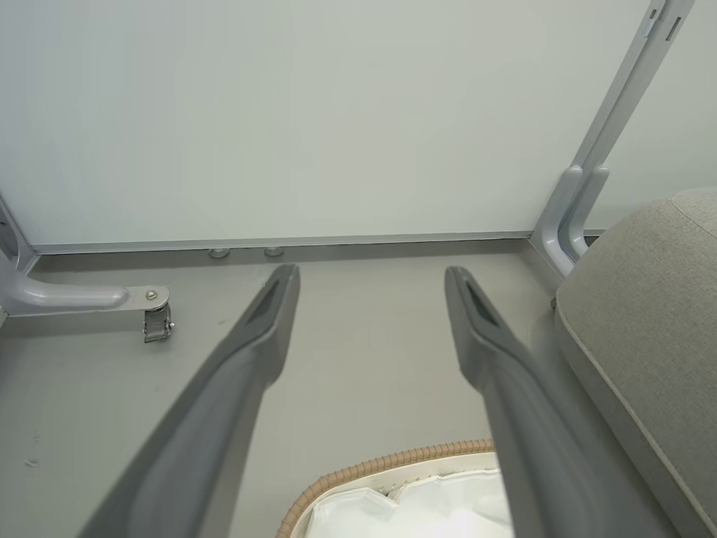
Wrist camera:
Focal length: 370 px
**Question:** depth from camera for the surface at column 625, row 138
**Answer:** I'd say 654 mm.

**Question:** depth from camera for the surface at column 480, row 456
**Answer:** I'd say 367 mm.

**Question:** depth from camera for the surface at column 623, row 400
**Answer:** I'd say 451 mm.

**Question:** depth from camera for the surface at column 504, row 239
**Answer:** I'd say 779 mm.

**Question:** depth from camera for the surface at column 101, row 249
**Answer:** I'd say 602 mm.

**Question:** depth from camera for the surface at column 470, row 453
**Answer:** I'd say 363 mm.

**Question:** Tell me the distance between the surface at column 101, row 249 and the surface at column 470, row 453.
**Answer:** About 627 mm apart.

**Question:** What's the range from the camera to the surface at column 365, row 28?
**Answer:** The depth is 449 mm.

